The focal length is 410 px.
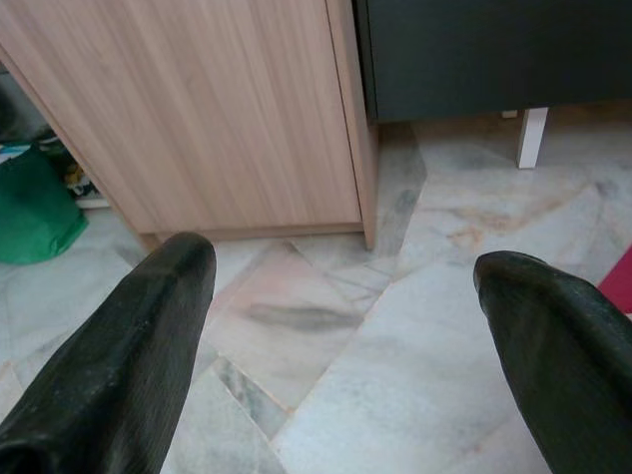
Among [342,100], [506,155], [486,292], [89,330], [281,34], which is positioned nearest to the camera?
[89,330]

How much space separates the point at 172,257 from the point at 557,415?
0.258ft

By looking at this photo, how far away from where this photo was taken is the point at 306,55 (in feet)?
1.982

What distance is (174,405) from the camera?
0.249 ft

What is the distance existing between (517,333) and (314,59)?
0.598 meters

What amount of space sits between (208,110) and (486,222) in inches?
24.81

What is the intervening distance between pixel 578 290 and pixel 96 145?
2.870 feet

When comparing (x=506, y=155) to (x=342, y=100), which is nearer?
(x=342, y=100)

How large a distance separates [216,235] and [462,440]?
65.0 centimetres

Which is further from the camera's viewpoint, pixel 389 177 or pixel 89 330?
pixel 389 177

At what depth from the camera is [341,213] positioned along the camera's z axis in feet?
2.745

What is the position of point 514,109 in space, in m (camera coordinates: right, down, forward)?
(0.393, -0.253, 0.801)

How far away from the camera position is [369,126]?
879 mm

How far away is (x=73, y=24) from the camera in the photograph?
2.012 feet

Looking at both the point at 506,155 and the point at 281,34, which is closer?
the point at 281,34

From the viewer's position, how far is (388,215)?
0.982 m

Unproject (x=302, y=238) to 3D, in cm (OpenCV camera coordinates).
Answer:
(-3.4, 0.5, 97.8)

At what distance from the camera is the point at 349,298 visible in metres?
0.833

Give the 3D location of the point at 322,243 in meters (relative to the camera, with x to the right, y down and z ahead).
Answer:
(0.016, 0.017, 0.954)

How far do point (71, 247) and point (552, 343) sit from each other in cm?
128.6

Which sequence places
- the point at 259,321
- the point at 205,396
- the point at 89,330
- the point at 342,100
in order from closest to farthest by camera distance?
1. the point at 89,330
2. the point at 342,100
3. the point at 205,396
4. the point at 259,321

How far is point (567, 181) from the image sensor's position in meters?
0.947

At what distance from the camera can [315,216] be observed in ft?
2.799
